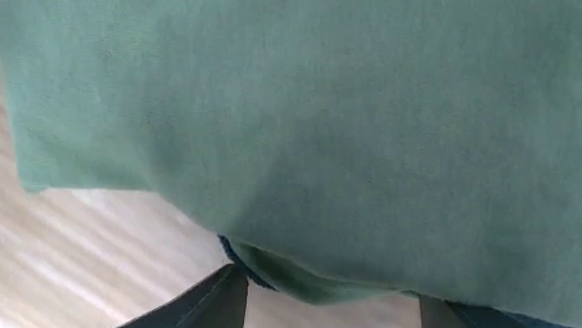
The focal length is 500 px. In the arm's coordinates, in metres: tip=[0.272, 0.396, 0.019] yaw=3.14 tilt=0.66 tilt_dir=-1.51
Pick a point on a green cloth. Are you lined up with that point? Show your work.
Green cloth: pixel (467, 106)
Spot straight below the gripper: (329, 278)
Offset right in the picture ≈ 0.032 m
Offset up in the picture ≈ 0.050 m
Picture right, in the arm's axes = (cos(yaw), sin(yaw)) = (cos(3.14), sin(3.14)) = (-1.000, 0.002)
Picture up, in the arm's axes = (-sin(yaw), cos(yaw)) = (-0.002, -1.000)
Move = offset right * picture right + offset up * picture up = 0.032 * (-1.000, 0.002) + 0.050 * (-0.002, -1.000) = (-0.032, -0.050) m
Goal = tip + move = (0.272, 0.396) + (-0.032, -0.050) = (0.240, 0.346) m
Length of the move = sqrt((-0.032)^2 + (-0.050)^2) = 0.059 m
Lined up (within 0.02 m)? 0.059 >= 0.02, so no
